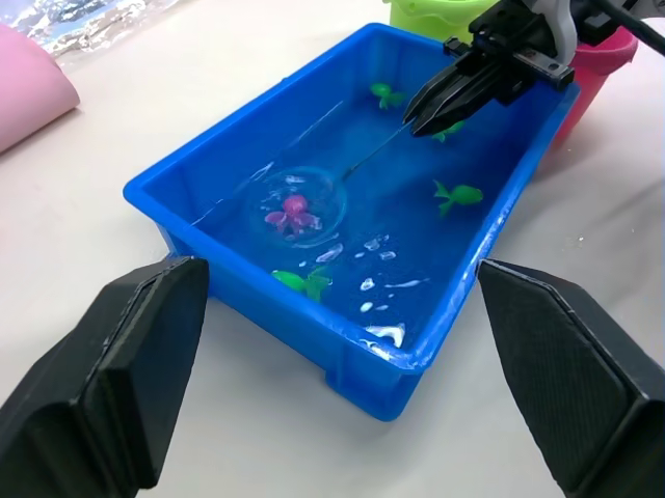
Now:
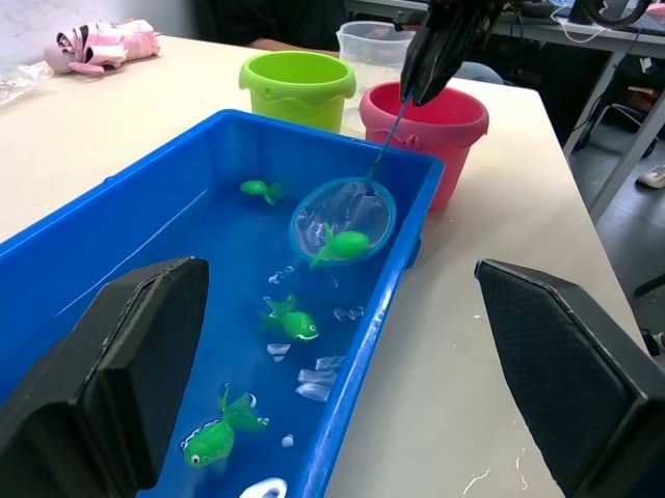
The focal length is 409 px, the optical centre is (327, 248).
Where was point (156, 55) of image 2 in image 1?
out of view
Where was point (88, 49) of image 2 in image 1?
out of view
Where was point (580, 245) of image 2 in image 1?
out of view
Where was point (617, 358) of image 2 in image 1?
on the gripper
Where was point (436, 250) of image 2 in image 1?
[552, 176]
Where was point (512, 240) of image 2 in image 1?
[635, 176]
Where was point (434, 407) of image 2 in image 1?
hidden
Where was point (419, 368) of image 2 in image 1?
hidden
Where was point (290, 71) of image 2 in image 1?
out of view
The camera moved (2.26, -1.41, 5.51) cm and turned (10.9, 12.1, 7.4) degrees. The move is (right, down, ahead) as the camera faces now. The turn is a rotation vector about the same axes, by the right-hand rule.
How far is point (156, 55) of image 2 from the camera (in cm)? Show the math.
In image 1: out of view, so can't triangulate
Depth by eye ≈ 72.0 cm
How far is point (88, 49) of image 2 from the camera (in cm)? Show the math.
In image 1: out of view, so can't triangulate
Depth by eye ≈ 60.2 cm
